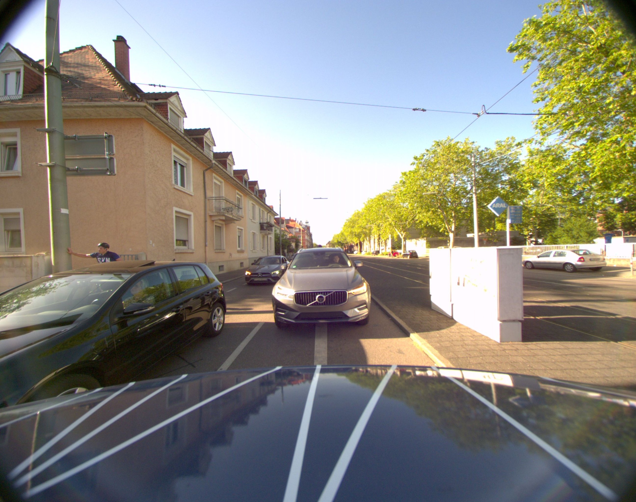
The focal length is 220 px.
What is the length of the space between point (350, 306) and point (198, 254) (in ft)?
40.0

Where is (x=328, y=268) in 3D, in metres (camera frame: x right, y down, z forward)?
(0.30, 0.47, 7.27)

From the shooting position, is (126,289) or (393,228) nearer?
(126,289)

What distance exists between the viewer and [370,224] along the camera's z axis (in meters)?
64.7

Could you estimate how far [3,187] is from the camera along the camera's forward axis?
919 centimetres

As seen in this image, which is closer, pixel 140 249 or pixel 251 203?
pixel 140 249

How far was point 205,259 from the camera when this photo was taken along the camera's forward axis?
548 inches

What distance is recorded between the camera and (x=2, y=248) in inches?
372

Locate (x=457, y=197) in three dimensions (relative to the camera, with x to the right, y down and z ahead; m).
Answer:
(17.86, -7.25, 28.95)

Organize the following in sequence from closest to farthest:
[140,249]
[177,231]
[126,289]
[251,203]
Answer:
[126,289]
[140,249]
[177,231]
[251,203]

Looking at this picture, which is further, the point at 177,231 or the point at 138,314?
the point at 177,231

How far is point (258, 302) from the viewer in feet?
25.0

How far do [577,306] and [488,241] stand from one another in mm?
43995

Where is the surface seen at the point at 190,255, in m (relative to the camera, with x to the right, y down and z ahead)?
(-7.15, 0.09, 12.42)

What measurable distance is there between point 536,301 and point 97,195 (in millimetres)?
15956

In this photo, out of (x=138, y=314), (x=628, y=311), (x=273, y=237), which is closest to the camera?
(x=138, y=314)

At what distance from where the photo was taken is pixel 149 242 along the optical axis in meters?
9.49

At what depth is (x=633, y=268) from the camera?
1389 centimetres

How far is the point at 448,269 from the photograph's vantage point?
444cm

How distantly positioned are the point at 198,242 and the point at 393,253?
1466 inches

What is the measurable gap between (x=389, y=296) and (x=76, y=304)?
716 centimetres

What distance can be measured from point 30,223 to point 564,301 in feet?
62.5

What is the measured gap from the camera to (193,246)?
41.7 ft
